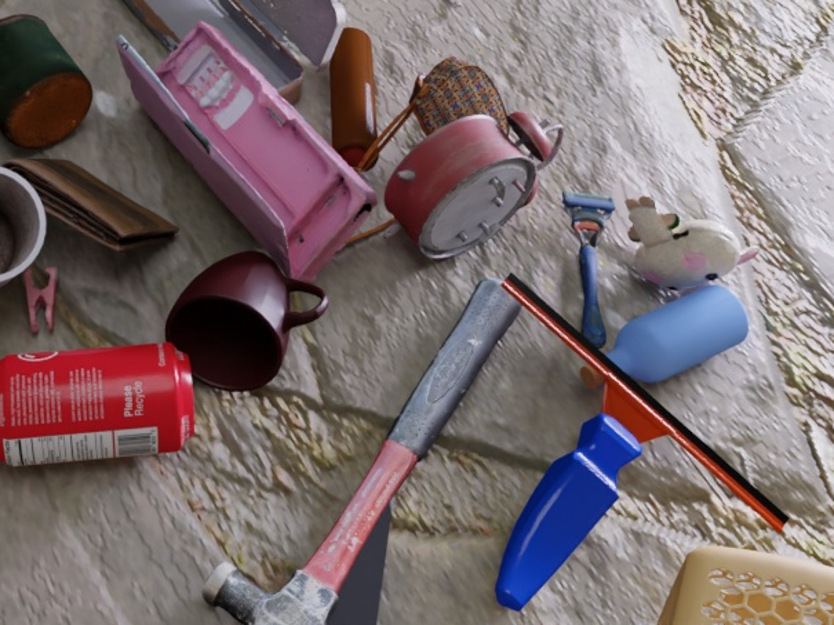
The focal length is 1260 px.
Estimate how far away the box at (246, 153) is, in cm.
98.5
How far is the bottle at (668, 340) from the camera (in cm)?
93.0
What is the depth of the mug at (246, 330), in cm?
91.6
